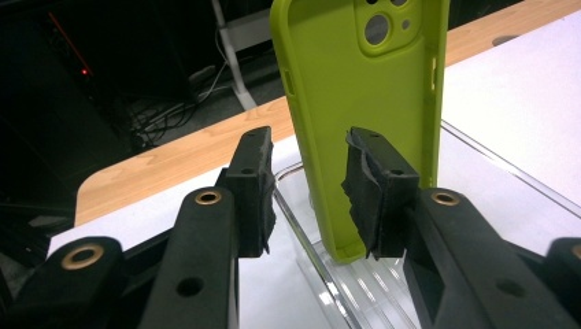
What is the distance between the camera and the spot at pixel (322, 158)?
It's roughly 146 millimeters from the lens.

Tell me how far into the scene the spot at pixel (433, 78) sits, measured from the camera.
About 142 millimeters.

Can you estimate how far the spot at pixel (322, 158) is from the spot at pixel (106, 133)?
It's about 1244 millimeters.

How far away does the spot at pixel (143, 103) sit from the point where this was shot?
Maybe 1682 millimeters.

